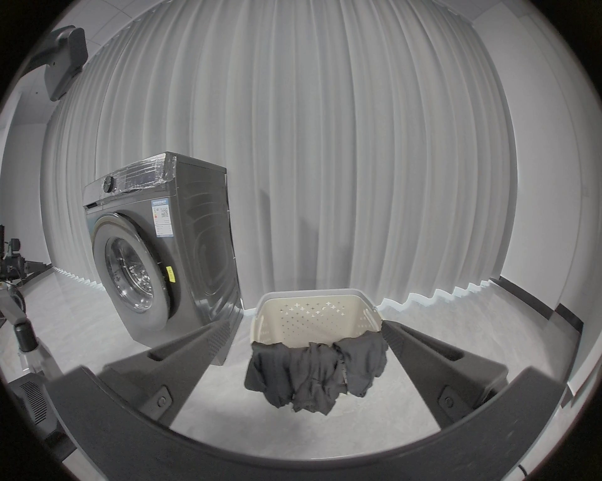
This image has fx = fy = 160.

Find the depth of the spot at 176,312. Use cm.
~47.3 centimeters
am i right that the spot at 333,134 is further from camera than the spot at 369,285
No
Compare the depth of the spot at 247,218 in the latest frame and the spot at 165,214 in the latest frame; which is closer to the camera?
The spot at 165,214 in the latest frame
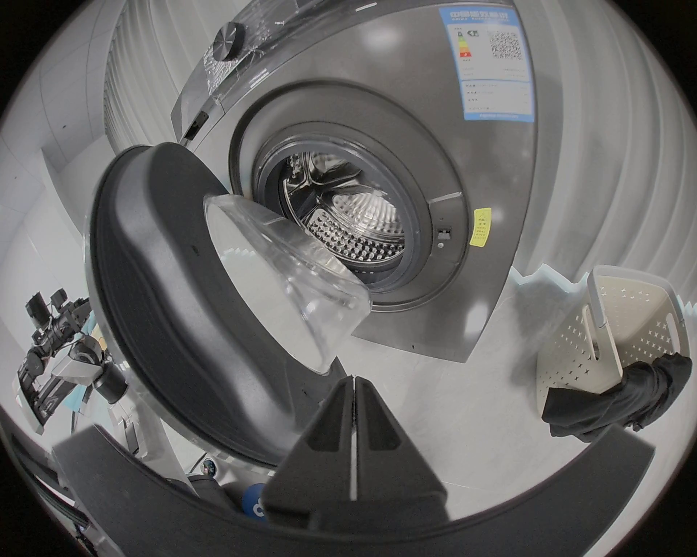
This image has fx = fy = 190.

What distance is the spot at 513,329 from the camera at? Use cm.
~51.0 centimeters
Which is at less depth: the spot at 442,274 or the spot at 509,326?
The spot at 442,274
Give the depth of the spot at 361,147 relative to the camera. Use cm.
~19.9 centimeters
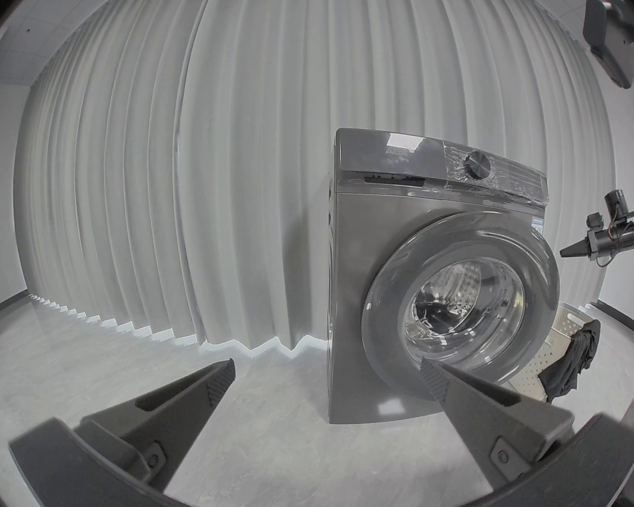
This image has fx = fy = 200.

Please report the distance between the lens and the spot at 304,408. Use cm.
~61.6 centimeters
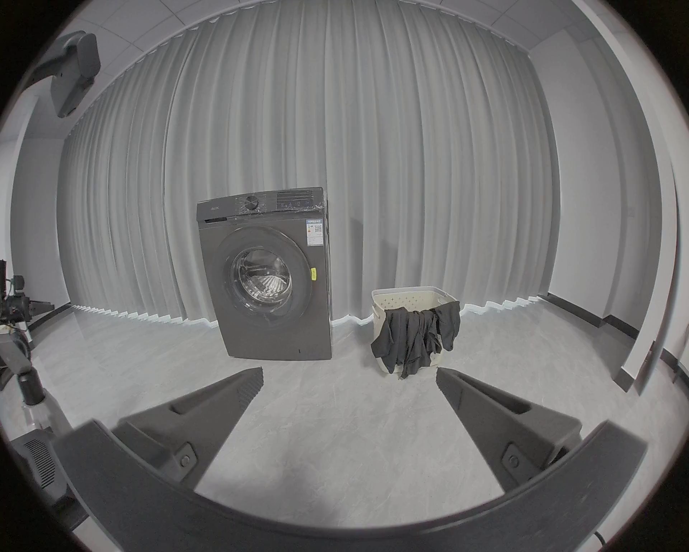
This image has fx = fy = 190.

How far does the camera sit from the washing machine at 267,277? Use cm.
~91.1 centimeters
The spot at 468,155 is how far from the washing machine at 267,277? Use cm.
~156.1 centimeters
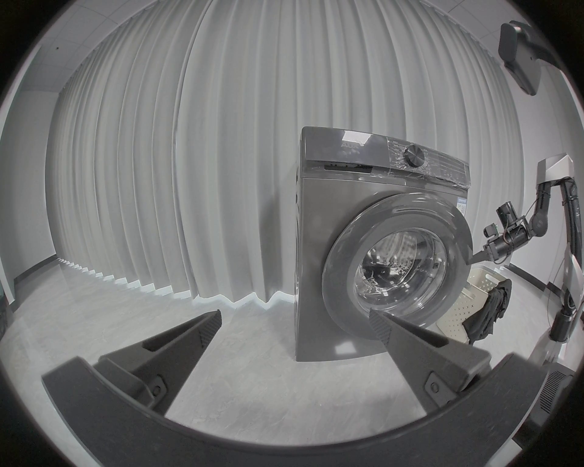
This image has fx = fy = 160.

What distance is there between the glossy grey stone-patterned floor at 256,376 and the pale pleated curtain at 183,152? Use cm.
~112.0 centimeters
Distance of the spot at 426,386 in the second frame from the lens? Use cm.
~50.0 centimeters
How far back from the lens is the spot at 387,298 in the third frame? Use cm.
~38.0 centimeters
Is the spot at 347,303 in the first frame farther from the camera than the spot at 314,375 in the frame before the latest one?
No
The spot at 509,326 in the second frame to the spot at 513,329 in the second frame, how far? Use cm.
~1.6 centimeters
